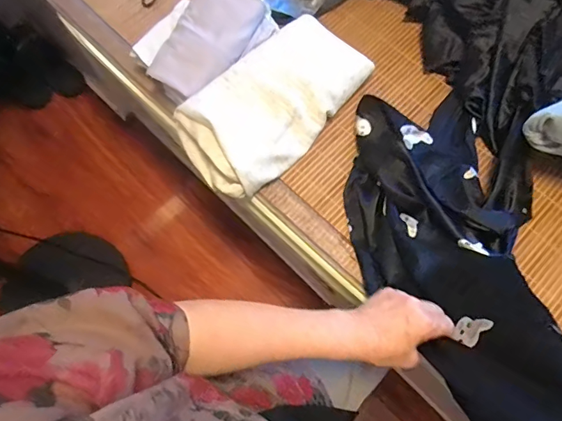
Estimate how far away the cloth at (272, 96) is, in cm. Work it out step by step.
Opposite edges: (194, 166), (353, 47)
Real size ≈ 34.6 cm
Size in the image = sqrt((353 - 194)^2 + (166 - 47)^2) = 199 px
Focal length ≈ 430 px
Distance from the camera = focal length * real size / size in the image = 430 * 34.6 / 199 = 74.8 cm
